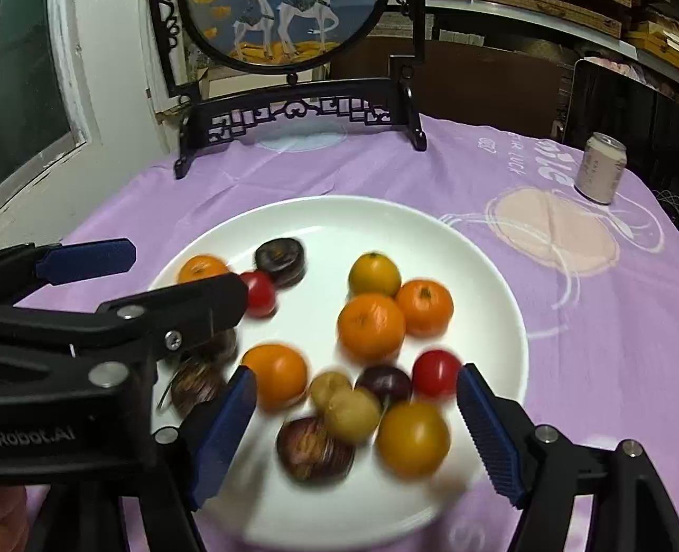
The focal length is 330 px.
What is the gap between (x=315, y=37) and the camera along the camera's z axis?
0.380 meters

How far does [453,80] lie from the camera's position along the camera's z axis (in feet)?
2.945

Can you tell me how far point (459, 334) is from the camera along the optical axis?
199mm

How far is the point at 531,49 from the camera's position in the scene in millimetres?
764

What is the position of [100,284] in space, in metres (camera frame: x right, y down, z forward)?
(-0.250, 0.006, 0.272)

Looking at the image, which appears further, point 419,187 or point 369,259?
point 419,187

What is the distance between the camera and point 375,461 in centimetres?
14.9

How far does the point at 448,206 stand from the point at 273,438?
27.7cm

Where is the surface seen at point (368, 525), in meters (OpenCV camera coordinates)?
(0.011, 0.108, 0.110)

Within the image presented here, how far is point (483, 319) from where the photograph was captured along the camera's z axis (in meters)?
0.195

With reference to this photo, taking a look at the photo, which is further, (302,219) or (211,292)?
(302,219)

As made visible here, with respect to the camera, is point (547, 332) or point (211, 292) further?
point (547, 332)

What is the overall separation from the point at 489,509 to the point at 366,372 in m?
0.105

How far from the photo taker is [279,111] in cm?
46.4

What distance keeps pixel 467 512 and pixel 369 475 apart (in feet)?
0.190

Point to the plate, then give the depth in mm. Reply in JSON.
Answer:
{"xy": [342, 210], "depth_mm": 273}

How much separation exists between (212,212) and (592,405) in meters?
0.397

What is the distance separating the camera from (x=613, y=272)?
23.4 centimetres

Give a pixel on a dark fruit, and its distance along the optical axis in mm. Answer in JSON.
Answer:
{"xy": [314, 449], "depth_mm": 137}
